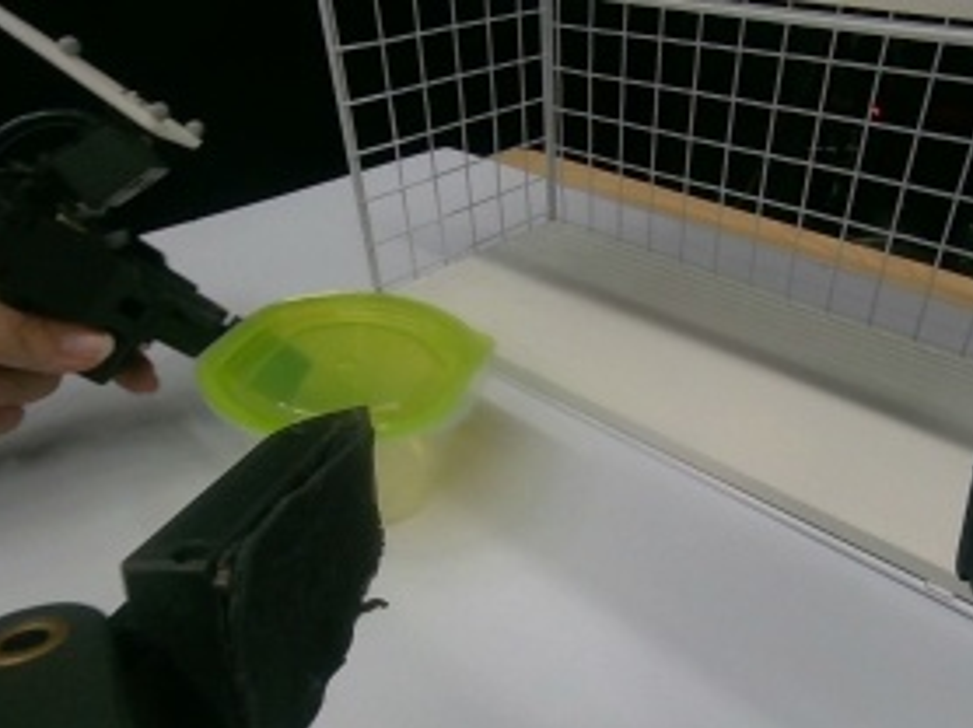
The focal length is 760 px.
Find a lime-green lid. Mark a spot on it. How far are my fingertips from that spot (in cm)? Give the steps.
Where the fingertips would meet: at (653, 463), depth ≈ 11.2 cm
Lime-green lid: at (323, 355), depth ≈ 33.5 cm
Forward = object depth - fingertip depth = 33.5 - 11.2 = 22.3 cm
Right of the fingertips ≈ -12.8 cm
Down from the fingertips ≈ -3.5 cm
Distance = sqrt(forward^2 + right^2 + down^2) = sqrt(22.3^2 + (-12.8)^2 + (-3.5)^2) = 25.9 cm
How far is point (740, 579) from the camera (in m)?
0.293
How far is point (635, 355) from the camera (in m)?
0.396
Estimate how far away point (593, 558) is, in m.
0.301
